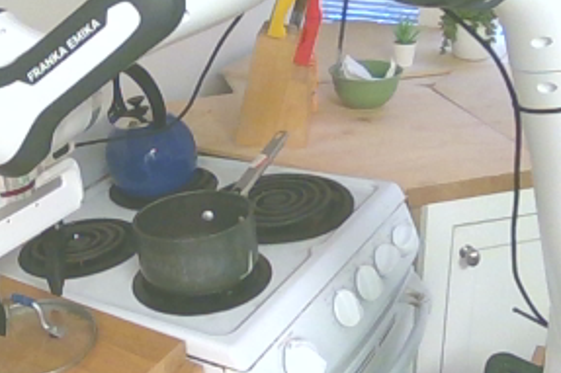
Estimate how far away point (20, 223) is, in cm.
86.7
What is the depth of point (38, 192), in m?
0.89
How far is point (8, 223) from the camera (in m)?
0.85
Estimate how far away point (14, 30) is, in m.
0.77
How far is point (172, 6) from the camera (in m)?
0.62
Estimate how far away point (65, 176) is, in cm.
91.6
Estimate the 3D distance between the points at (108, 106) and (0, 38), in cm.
12.4
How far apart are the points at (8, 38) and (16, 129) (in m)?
0.14
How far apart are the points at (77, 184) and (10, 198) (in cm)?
10.0
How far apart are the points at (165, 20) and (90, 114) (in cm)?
17.4
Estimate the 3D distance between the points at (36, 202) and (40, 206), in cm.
0.8
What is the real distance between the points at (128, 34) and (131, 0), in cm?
2.6
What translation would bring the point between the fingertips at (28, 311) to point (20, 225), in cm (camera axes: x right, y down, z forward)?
0.3, -10.5, -5.7
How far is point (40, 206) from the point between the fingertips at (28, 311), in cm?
13.2
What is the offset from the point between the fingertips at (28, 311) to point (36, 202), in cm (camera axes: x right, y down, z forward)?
1.7, -13.0, -4.1
